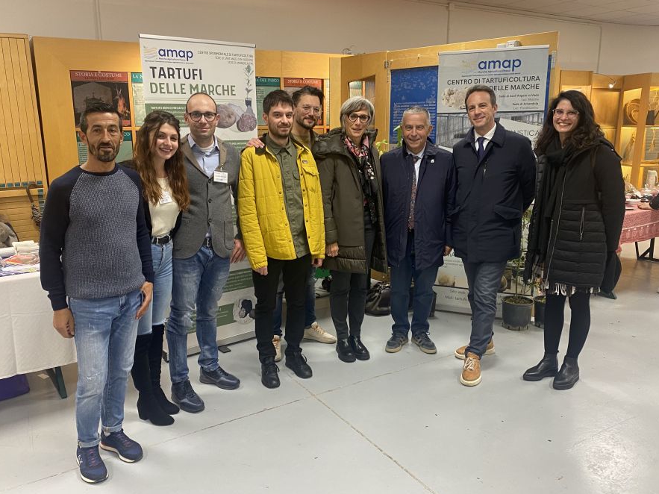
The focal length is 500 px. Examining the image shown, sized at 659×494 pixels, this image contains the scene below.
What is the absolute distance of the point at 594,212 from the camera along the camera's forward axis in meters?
2.76

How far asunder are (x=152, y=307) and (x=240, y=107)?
1.63 m

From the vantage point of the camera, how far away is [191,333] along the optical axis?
3.58m

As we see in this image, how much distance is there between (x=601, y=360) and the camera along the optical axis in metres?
3.53

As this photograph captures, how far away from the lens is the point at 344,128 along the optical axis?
3.10m

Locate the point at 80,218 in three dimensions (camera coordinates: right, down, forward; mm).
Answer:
(-966, -111, 1918)

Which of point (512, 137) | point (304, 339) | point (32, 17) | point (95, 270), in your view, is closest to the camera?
point (95, 270)

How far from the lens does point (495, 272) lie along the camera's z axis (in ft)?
10.2

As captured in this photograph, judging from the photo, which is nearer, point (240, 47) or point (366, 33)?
point (240, 47)

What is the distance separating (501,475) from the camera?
91.6 inches

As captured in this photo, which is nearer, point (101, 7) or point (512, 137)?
point (512, 137)

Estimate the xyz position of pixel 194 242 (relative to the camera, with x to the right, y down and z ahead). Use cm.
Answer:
(-70, -3, 257)

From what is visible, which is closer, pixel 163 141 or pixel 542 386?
pixel 163 141

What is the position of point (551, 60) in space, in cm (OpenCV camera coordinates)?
(168, -142, 383)

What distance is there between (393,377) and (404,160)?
1412mm

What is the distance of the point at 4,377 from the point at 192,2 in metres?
4.56

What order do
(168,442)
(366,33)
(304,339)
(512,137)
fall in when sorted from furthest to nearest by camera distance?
(366,33), (304,339), (512,137), (168,442)

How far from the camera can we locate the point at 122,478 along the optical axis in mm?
2269

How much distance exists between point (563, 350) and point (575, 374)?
0.51 meters

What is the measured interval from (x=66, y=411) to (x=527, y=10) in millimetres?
8785

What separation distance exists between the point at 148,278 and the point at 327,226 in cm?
117

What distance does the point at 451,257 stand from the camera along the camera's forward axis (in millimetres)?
4384

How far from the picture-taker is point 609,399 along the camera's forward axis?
3.01 metres
